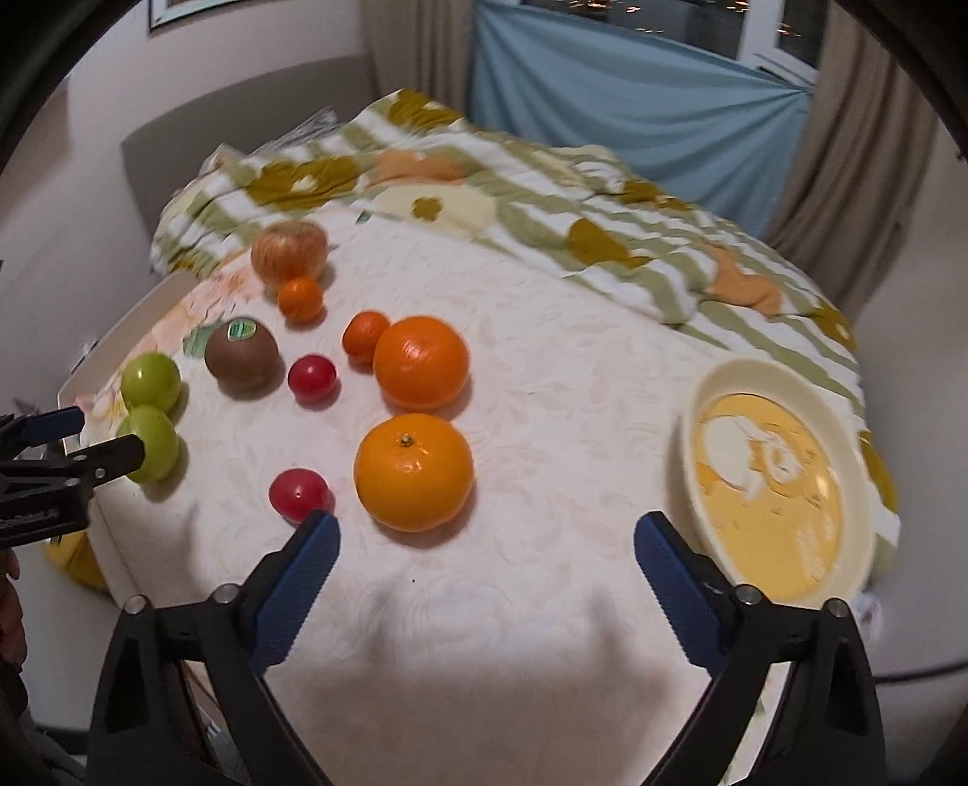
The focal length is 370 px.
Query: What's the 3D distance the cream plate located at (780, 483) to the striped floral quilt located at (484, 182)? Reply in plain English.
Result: Taking depth into account, the cream plate located at (780, 483) and the striped floral quilt located at (484, 182) are 34.5 inches apart.
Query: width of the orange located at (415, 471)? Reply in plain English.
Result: The width of the orange located at (415, 471) is 2.2 inches.
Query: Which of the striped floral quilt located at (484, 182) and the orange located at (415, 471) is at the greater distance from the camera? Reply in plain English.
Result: Of the striped floral quilt located at (484, 182) and the orange located at (415, 471), the one farther from the camera is the striped floral quilt.
